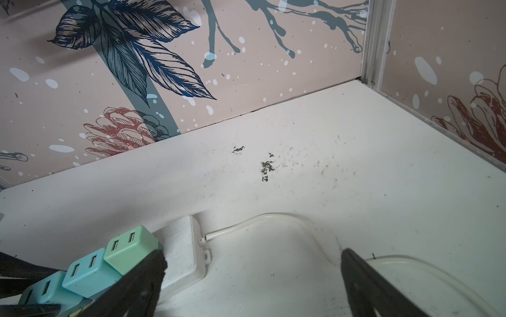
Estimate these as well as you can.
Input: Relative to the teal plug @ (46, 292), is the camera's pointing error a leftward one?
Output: No
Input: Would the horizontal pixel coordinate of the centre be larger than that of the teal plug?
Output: Yes
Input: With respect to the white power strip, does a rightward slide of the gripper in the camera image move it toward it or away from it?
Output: Away from it
